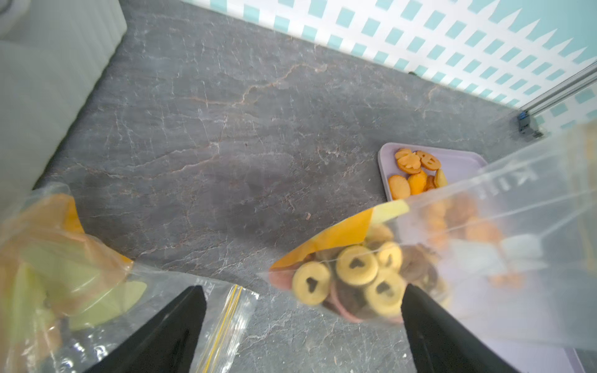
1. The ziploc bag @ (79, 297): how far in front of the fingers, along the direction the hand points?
4.6 centimeters or so.
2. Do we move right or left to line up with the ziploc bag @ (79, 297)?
Left, I think.
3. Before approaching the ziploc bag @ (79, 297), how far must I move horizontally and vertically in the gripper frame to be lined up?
Shift 17.6 centimeters to the left and 6.4 centimeters down.
